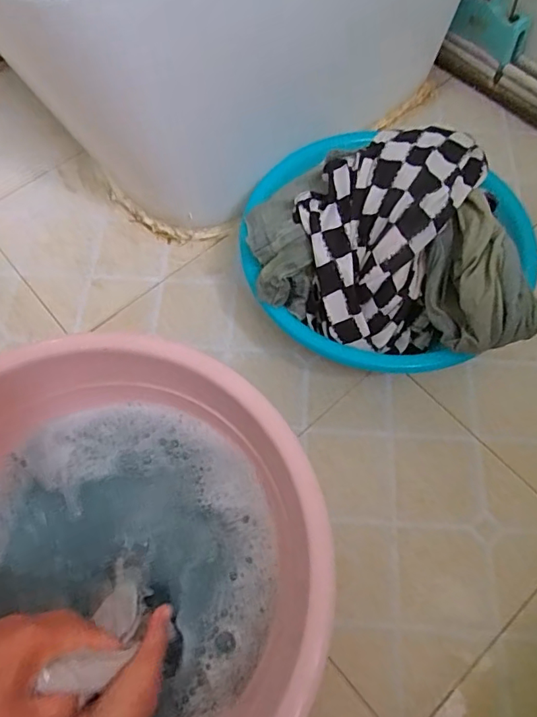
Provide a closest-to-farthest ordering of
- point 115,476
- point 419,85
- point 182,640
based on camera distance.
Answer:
point 182,640, point 115,476, point 419,85

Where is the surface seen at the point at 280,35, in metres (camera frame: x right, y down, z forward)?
(0.014, -0.370, 0.586)

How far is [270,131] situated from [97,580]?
0.608 metres

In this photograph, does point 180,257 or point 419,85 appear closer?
point 180,257

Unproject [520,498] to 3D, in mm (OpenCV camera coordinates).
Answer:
(297, 165, 604)

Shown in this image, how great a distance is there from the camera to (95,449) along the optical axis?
546mm

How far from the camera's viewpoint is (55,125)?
0.892 m

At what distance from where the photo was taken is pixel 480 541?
0.583 meters

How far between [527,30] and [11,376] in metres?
0.884

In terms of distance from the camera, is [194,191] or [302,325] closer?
[302,325]

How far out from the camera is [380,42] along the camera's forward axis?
69.3 centimetres

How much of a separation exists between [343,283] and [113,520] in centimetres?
34.8

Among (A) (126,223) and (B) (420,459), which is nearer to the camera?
(B) (420,459)

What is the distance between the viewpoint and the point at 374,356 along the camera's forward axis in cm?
56.9

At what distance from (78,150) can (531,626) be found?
93.2 centimetres

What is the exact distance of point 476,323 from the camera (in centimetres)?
51.0

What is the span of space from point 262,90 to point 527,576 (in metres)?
0.660

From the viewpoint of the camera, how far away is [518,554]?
57.7cm

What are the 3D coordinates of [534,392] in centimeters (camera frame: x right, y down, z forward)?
(34.2, 4.4, 65.8)

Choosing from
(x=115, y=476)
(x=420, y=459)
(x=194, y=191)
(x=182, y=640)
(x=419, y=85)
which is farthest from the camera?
(x=419, y=85)

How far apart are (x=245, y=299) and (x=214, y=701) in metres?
0.471

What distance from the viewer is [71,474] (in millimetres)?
541

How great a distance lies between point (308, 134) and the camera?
75.2cm
